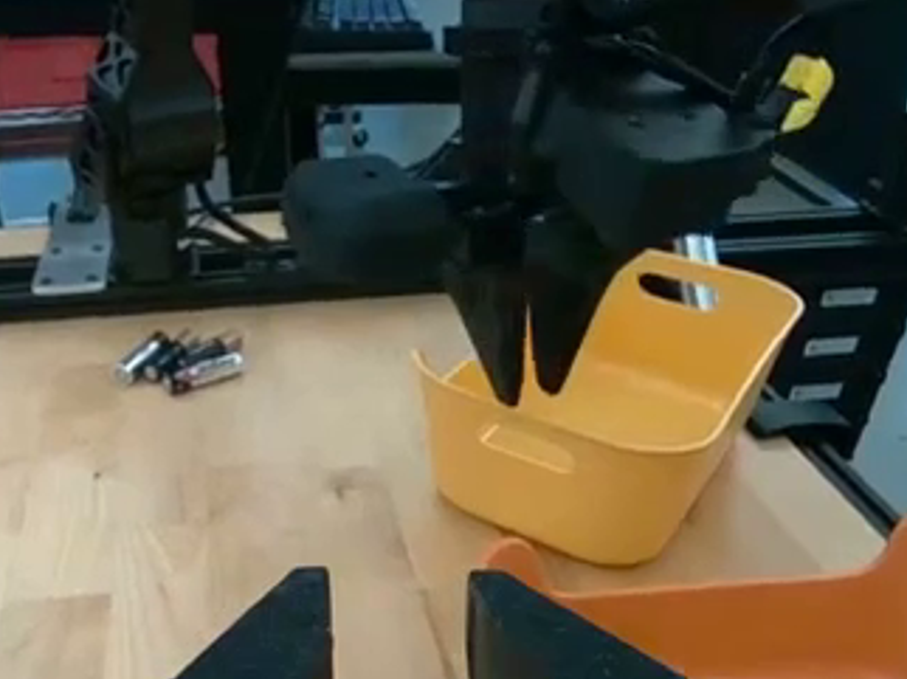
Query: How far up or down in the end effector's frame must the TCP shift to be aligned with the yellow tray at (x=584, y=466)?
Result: Go 85 mm down.
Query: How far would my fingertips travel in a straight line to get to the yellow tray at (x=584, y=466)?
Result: Distance from the fingertips to the yellow tray: 299 mm.
